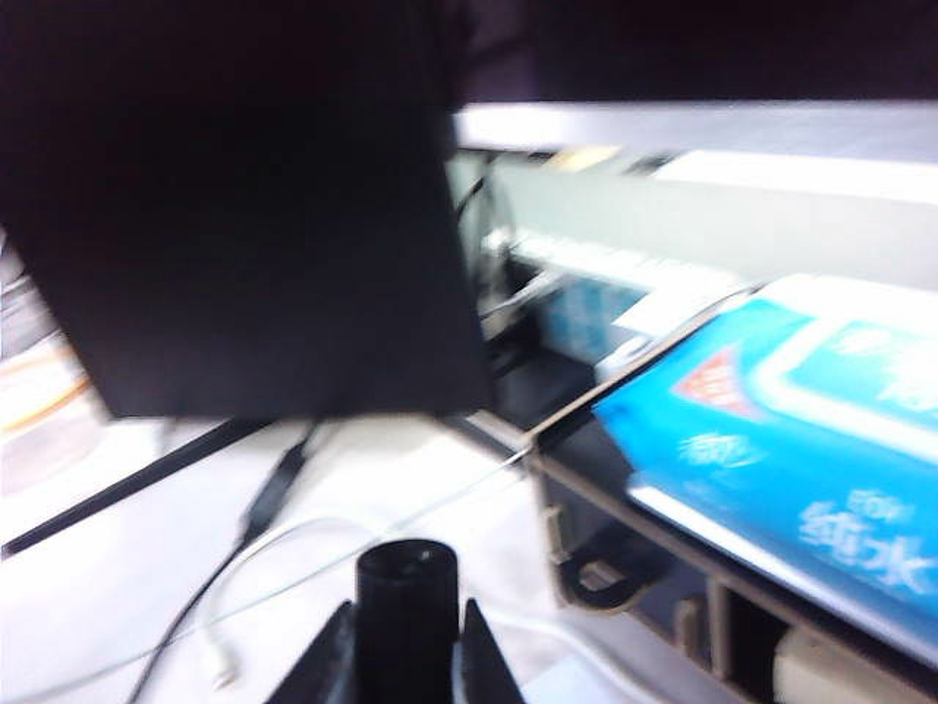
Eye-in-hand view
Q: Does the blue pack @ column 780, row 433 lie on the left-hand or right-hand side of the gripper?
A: right
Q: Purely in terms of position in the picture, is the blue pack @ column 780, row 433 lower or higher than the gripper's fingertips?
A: higher
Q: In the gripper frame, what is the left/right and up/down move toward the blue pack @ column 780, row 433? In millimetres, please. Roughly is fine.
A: right 110 / down 62
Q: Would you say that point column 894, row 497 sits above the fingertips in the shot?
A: yes
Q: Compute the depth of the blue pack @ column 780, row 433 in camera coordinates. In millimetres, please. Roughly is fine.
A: 229
